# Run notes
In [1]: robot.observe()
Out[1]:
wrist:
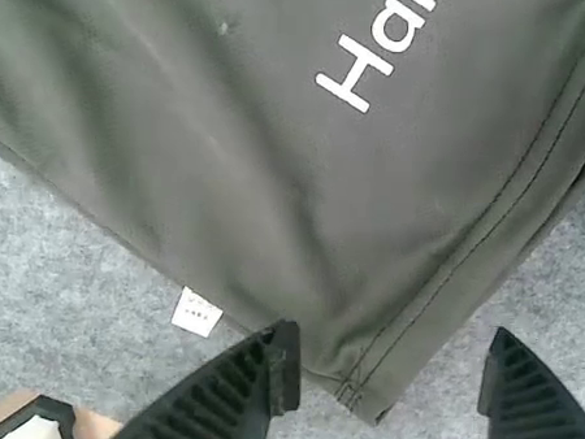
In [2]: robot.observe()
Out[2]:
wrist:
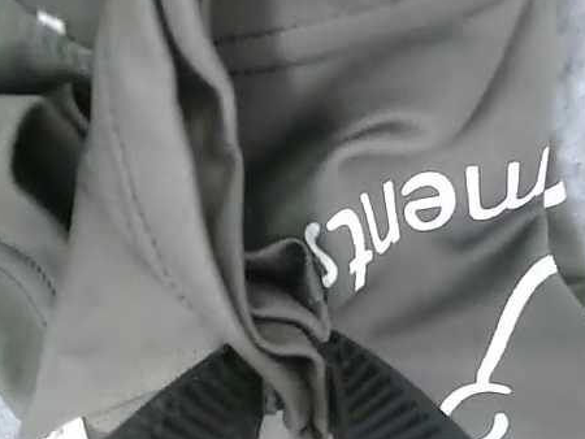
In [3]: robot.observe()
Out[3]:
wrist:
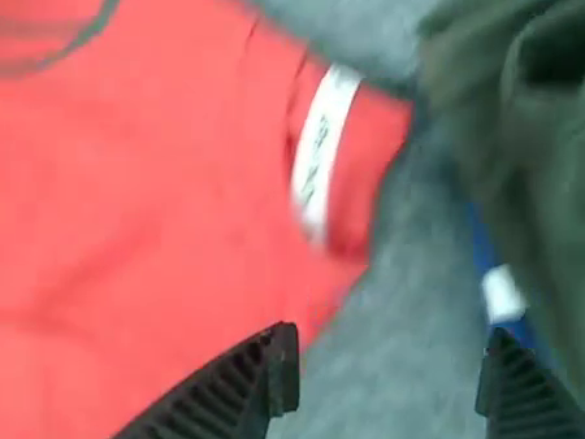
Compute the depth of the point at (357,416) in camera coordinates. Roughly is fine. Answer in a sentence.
The depth is 21 cm.
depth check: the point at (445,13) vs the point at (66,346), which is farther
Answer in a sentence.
The point at (66,346) sits farther back.
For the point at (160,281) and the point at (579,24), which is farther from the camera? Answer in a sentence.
The point at (160,281), it's more distant.
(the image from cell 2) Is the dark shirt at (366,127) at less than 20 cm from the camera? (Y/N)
Y
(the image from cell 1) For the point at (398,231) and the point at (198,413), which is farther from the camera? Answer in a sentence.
The point at (398,231) is the farther one.
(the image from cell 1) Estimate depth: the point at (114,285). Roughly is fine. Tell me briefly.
22 cm or so.
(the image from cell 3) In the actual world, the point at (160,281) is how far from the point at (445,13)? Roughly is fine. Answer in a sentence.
They're about 12 cm apart.
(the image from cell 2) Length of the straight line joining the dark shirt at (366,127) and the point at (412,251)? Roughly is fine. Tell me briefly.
Just about 3 cm.
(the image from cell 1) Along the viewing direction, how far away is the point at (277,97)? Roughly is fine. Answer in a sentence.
I'd estimate 20 cm.
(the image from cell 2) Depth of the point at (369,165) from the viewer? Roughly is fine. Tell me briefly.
Maybe 13 cm.
